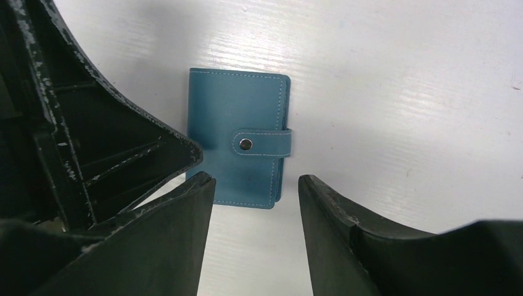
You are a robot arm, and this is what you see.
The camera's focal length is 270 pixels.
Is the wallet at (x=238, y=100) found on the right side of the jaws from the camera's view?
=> no
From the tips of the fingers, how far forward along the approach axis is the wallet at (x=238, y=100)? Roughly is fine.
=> 3in
